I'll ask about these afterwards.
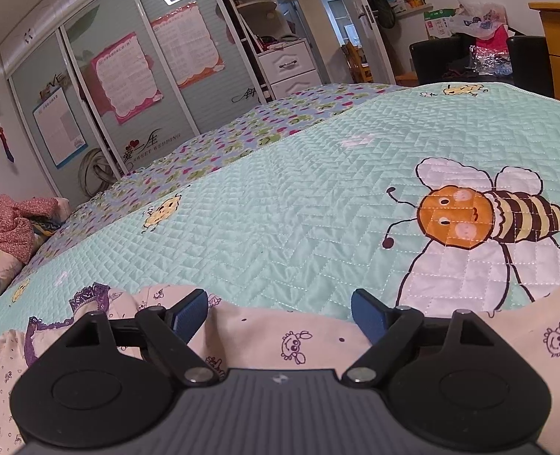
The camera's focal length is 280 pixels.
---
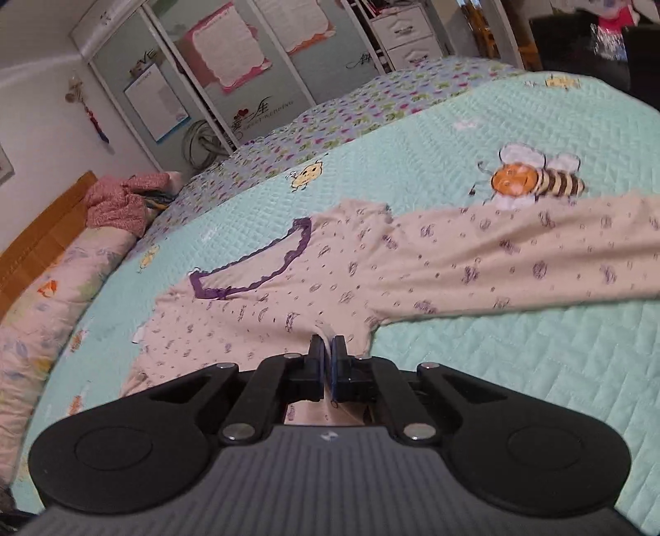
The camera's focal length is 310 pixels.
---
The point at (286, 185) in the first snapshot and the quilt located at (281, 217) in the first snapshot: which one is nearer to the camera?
The quilt located at (281, 217) in the first snapshot

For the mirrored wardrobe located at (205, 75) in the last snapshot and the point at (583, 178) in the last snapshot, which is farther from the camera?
The mirrored wardrobe located at (205, 75) in the last snapshot

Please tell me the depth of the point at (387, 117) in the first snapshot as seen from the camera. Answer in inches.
Around 15.2 inches

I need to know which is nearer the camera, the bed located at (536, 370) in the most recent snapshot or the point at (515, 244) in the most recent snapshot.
The bed located at (536, 370) in the most recent snapshot

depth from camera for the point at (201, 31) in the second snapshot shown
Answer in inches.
Around 60.8 inches

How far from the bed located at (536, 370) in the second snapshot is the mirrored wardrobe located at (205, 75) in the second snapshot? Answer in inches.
Around 96.1 inches

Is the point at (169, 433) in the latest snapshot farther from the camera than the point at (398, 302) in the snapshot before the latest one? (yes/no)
No

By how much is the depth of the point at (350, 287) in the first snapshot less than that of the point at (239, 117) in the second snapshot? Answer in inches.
73.6 inches

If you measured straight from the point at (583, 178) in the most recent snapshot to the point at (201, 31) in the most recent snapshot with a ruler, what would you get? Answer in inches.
Around 94.2 inches

